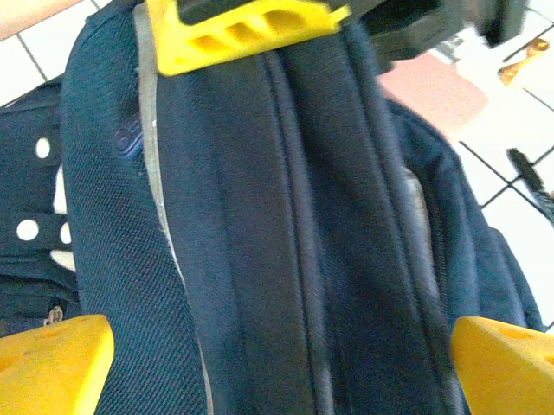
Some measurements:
- When you look at this photo, can you tell me which of the two, the surface at 124,259 or the surface at 277,105, is positioned farther away from the camera that took it?
= surface at 124,259
- The surface at 479,371 — depth? Answer in centimeters.
= 8.3
- Does the camera see the surface at 223,366 from a shorter distance than the surface at 349,47? Yes or no?
= No.
- does the camera sit more than 4.3 cm from the surface at 499,22
Yes or no?
= Yes.
- the depth at the surface at 15,306? Answer in centimeters.
= 23.1
- Could you tell me how far apart the surface at 15,306 and the surface at 499,22 really are? Answer in centimeters.
= 30.2
